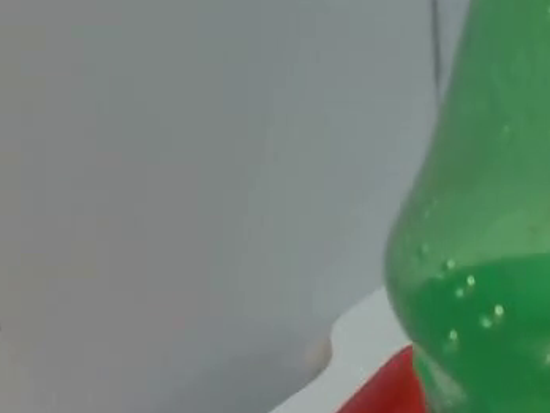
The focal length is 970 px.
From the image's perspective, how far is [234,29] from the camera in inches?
14.83

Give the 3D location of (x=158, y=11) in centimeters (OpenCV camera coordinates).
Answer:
(-4.1, -6.9, 34.5)

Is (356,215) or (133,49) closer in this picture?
(133,49)

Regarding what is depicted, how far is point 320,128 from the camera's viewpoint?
43.1cm

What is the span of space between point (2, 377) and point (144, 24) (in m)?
0.13

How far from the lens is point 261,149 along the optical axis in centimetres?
40.2

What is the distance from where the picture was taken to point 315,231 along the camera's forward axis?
0.44 m

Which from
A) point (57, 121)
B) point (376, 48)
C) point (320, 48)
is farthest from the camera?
point (376, 48)

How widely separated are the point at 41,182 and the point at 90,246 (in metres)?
0.03

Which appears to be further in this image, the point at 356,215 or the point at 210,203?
the point at 356,215

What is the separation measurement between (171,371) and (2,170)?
12.0cm

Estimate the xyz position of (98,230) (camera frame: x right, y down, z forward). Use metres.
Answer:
(-0.062, 0.008, 0.342)

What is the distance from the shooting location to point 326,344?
0.44m

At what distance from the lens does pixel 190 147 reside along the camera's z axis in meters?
0.37

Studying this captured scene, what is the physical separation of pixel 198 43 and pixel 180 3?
0.056ft

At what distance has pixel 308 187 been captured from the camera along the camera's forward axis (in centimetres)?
43.3

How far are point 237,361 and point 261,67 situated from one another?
12.6cm

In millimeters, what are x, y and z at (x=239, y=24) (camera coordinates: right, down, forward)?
(-14, -70, 378)

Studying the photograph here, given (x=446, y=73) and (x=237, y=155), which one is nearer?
(x=237, y=155)

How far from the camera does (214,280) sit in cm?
39.5

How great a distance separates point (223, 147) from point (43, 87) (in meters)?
0.09

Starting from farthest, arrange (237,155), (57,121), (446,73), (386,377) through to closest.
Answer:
(446,73) > (237,155) > (386,377) > (57,121)

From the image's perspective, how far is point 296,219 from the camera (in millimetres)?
430
